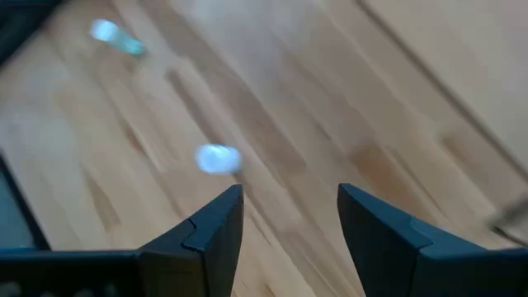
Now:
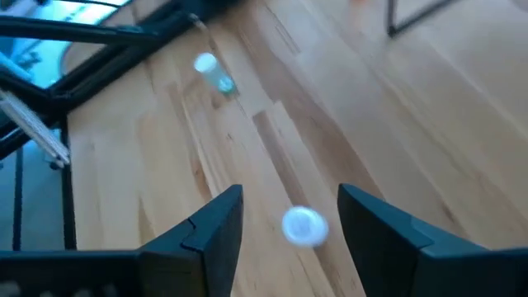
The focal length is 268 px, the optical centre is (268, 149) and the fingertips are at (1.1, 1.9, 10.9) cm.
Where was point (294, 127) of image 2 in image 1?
[203, 78]
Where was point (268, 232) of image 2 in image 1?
[195, 169]
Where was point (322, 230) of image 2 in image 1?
[237, 160]
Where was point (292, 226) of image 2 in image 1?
[208, 159]
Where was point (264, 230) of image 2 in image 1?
[191, 169]
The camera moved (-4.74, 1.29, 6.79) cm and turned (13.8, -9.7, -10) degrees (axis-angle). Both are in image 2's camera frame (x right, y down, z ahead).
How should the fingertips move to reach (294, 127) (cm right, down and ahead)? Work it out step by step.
In image 1: (203, 78)
Lens distortion: small
Corrected for the turn = (203, 78) rotated by (-13.8, 9.7, 10) degrees = (258, 139)
Parallax in x = 258 - 294 = -36 px
Pixels from centre = 258 - 268 = -10 px
Depth = (focal length * move right - pixels from centre * move ahead) / parallax = (268 * (-4.74) - (-10) * 6.79) / (-36) = (-1270.32 - (-67.9)) / (-36) = -1202.42 / (-36) = 33.4 cm
Right of the camera = (x - centre x) * depth / focal length = (294 - 268) * 33.4 / 268 = 3.2 cm
Down from the camera = (y - centre y) * depth / focal length = (127 - 149) * 33.4 / 268 = -2.7 cm
Offset = (right, down, depth) - fingertips = (3.2, -2.7, 33.4) - (1.1, 1.9, 10.9) = (2.1, -4.6, 22.5) cm
Between the fingers? no
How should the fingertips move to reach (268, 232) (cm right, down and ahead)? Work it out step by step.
In image 1: (195, 169)
Lens distortion: small
Corrected for the turn = (195, 169) rotated by (-13.8, 9.7, 10) degrees = (232, 225)
Parallax in x = 232 - 268 = -36 px
Pixels from centre = 232 - 268 = -36 px
Depth = (focal length * move right - pixels from centre * move ahead) / parallax = (268 * (-4.74) - (-36) * 6.79) / (-36) = (-1270.32 - (-244.44)) / (-36) = -1025.88 / (-36) = 28.5 cm
Right of the camera = (x - centre x) * depth / focal length = (268 - 268) * 28.5 / 268 = 0.0 cm
Down from the camera = (y - centre y) * depth / focal length = (232 - 149) * 28.5 / 268 = 8.8 cm
Offset = (right, down, depth) - fingertips = (0.0, 8.8, 28.5) - (1.1, 1.9, 10.9) = (-1.1, 6.9, 17.6) cm
Between the fingers? no
